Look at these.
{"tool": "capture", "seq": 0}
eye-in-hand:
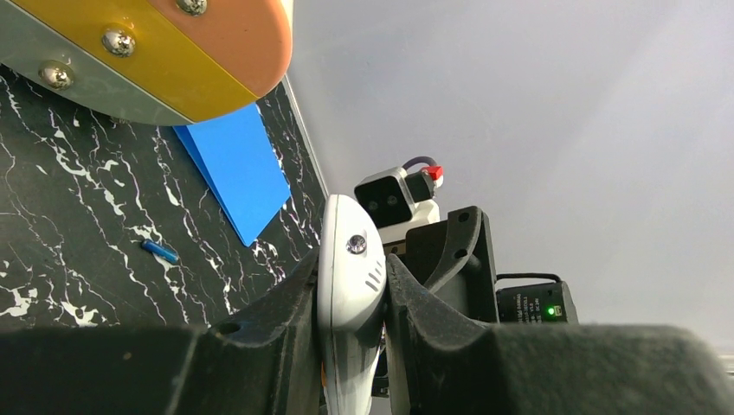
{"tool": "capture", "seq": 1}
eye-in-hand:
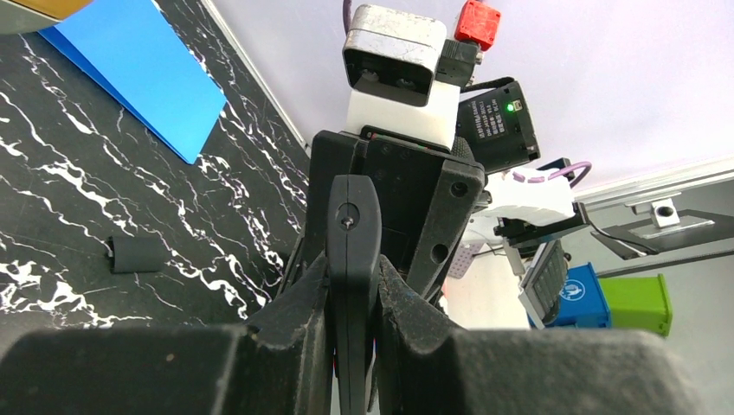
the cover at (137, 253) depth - 40cm
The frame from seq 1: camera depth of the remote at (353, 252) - 9cm
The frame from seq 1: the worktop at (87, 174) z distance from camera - 38cm
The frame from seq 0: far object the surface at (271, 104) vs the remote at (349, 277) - The surface at (271, 104)
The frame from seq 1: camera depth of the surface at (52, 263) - 33cm
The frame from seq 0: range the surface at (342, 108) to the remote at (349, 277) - 71cm
